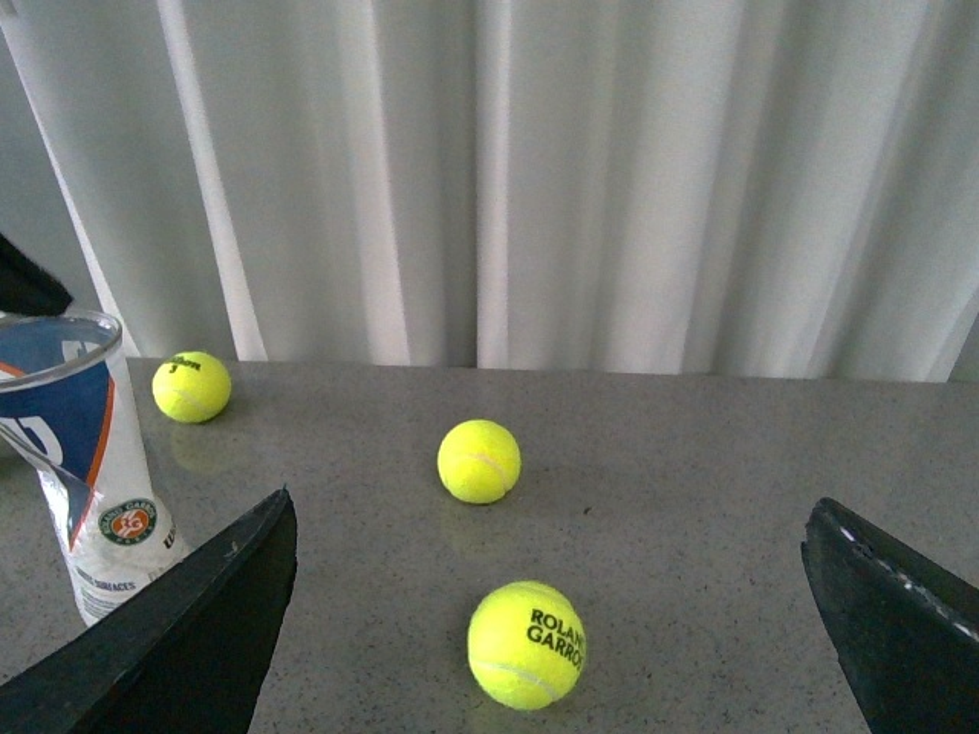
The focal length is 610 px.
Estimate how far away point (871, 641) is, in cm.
8.4
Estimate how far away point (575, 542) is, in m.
0.47
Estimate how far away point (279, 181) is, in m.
0.61
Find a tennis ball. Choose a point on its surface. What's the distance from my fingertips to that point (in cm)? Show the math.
Where the fingertips would meet: at (537, 511), depth ≈ 10.0 cm
Tennis ball: at (528, 649), depth ≈ 32.9 cm
Forward = object depth - fingertip depth = 32.9 - 10.0 = 22.9 cm
Right of the fingertips ≈ 1.3 cm
Down from the fingertips ≈ 12.7 cm
Total distance = sqrt(forward^2 + right^2 + down^2) = sqrt(22.9^2 + 1.3^2 + 12.7^2) = 26.2 cm
